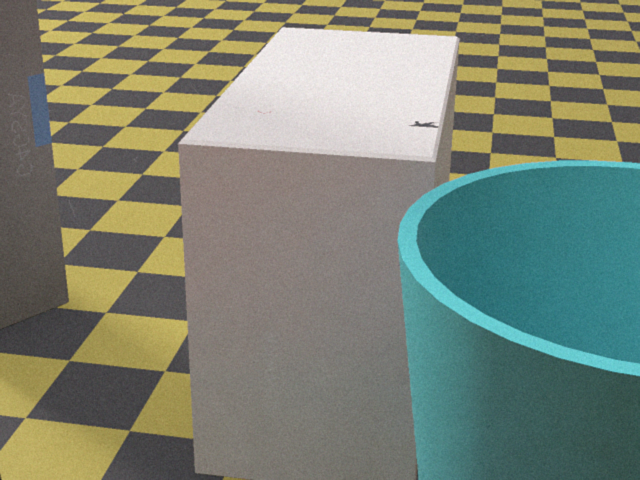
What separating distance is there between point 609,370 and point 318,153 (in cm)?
10.0

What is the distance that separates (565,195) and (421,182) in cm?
3.2

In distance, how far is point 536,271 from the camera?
0.199 meters

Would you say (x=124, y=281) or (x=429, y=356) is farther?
(x=124, y=281)

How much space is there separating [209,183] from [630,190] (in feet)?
0.292

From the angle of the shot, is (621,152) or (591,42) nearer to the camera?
(621,152)

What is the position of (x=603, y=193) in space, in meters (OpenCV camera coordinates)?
(0.055, -0.009, 0.195)

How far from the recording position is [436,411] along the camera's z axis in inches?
6.15

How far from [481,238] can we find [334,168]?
1.55 inches

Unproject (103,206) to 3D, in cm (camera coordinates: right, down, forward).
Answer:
(-9.0, -1.4, 41.3)

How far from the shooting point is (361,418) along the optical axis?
0.240m

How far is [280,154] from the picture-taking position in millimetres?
215

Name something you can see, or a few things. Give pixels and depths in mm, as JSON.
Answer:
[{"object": "box", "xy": [310, 253], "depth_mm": 224}]

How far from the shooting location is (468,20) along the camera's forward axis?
0.730m

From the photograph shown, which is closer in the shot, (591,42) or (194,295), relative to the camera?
(194,295)

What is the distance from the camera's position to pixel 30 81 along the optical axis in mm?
301

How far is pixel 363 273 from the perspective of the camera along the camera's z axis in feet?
0.734

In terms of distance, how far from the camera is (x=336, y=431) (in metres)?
0.243
